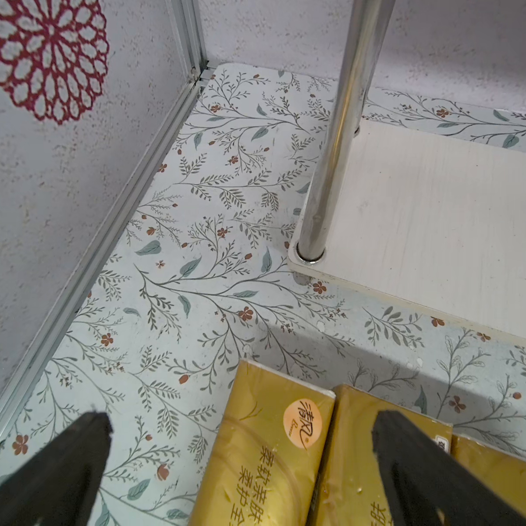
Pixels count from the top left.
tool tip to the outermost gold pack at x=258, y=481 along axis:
5.8 cm
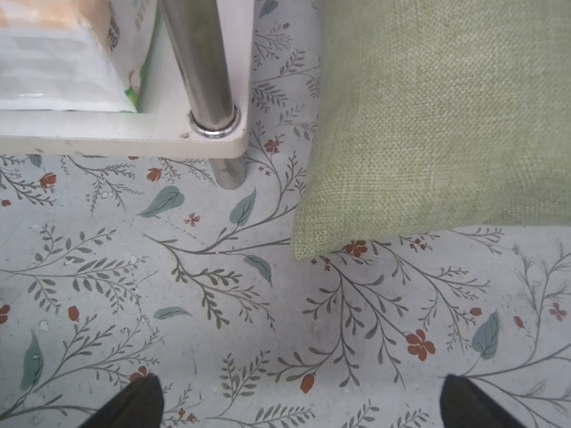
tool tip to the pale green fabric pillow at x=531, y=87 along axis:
9.0 cm
